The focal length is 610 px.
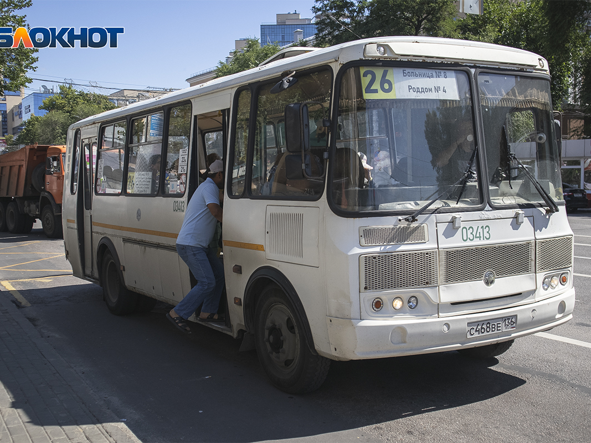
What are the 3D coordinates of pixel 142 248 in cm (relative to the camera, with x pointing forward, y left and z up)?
(781, 196, -35)

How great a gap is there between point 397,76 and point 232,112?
79.2 inches

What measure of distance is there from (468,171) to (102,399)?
11.8 feet

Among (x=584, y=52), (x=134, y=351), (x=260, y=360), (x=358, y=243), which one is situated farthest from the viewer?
(x=584, y=52)

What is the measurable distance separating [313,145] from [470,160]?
1240mm

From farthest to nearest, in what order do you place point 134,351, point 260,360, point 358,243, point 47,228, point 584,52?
point 584,52
point 47,228
point 134,351
point 260,360
point 358,243

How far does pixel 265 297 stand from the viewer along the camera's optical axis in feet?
17.6

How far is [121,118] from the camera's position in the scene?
337 inches

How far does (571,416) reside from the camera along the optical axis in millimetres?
4486

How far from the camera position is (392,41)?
4.50 m

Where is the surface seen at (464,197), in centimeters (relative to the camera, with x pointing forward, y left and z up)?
(469, -131, 19)

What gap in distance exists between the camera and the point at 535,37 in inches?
1317

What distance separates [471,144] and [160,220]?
13.1 feet

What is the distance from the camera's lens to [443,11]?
31.5m

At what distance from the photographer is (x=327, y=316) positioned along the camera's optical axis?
178 inches

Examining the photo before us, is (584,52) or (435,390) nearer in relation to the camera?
(435,390)

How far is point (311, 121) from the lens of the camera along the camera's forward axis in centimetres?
475

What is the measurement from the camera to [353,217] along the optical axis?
4.38 m

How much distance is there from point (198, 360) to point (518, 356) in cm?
324

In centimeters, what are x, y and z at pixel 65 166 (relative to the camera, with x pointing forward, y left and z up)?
(1031, 389, 92)

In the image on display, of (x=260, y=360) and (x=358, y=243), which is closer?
(x=358, y=243)

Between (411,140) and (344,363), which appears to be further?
(344,363)

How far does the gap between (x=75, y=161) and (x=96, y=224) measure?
5.02 feet
